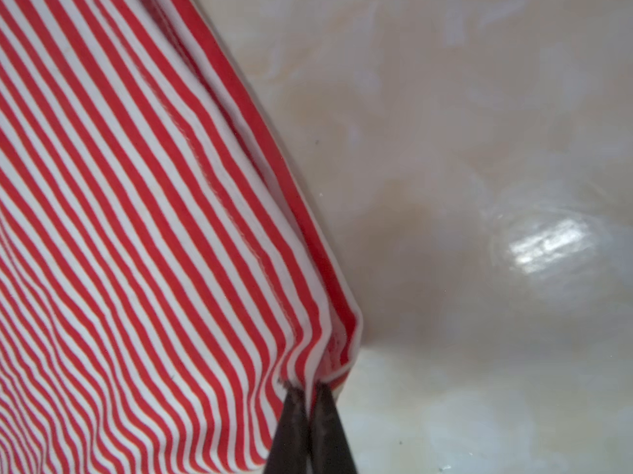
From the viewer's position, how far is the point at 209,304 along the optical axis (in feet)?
0.39

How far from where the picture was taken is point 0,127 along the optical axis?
12.4 cm

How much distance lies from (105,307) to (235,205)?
0.08 m

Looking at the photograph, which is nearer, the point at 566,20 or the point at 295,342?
the point at 566,20

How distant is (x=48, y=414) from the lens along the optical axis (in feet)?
0.55

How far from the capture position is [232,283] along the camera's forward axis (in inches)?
4.54

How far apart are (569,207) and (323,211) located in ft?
0.21

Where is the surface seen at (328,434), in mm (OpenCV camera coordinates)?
(3, 41, 75)

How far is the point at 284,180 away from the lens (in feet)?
0.33

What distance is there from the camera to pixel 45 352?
155 mm

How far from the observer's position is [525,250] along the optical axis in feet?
0.29

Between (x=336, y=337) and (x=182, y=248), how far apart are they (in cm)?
6.1

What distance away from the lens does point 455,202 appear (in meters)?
0.09

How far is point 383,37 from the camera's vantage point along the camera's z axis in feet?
0.27

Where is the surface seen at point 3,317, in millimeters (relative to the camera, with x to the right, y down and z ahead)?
(-152, 36, 158)

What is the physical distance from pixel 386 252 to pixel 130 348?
11.1 cm

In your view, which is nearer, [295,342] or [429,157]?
[429,157]

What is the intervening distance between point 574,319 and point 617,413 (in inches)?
1.13

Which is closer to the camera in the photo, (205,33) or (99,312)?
(205,33)

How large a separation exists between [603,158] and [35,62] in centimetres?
17.6

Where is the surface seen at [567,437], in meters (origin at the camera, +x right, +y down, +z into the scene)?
(0.073, 0.055, 0.100)

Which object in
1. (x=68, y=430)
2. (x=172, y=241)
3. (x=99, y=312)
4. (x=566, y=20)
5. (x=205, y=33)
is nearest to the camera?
(x=566, y=20)

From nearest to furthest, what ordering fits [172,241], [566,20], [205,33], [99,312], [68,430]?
[566,20]
[205,33]
[172,241]
[99,312]
[68,430]
